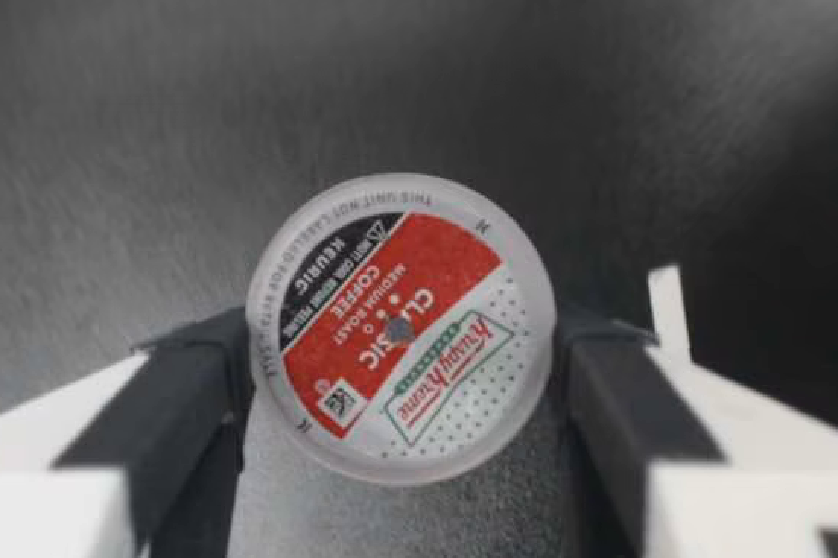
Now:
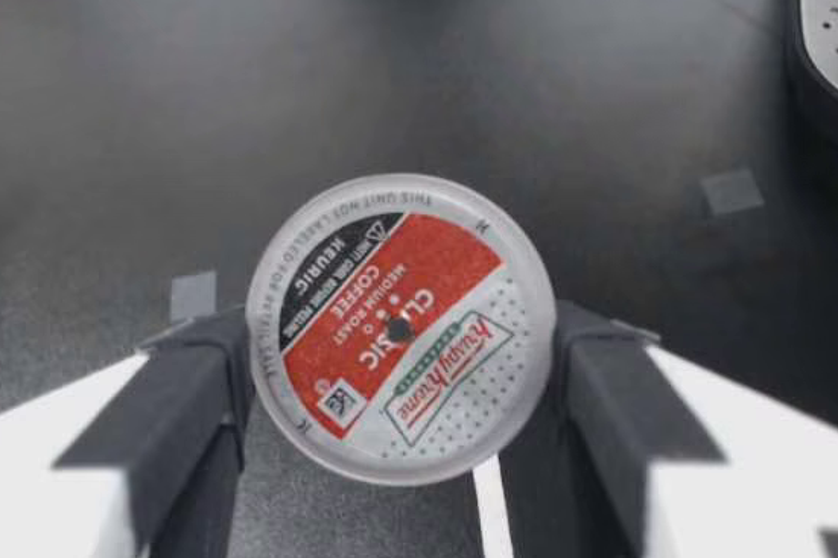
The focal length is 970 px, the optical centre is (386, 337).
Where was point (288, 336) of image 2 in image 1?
moved
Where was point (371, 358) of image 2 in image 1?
moved
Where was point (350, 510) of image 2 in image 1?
out of view
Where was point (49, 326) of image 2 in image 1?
[153, 301]
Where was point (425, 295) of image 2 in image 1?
moved
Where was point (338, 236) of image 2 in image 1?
moved
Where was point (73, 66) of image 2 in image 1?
out of view
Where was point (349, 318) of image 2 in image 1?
moved
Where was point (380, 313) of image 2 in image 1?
moved
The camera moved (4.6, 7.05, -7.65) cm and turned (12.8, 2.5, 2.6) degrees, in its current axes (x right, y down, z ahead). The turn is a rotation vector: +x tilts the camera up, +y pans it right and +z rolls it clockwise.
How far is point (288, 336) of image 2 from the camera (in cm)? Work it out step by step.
In image 1: it moved, so can't triangulate
Depth ~ 12.3 cm
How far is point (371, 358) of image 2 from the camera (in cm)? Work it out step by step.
In image 1: it moved, so can't triangulate
Depth ~ 12.1 cm
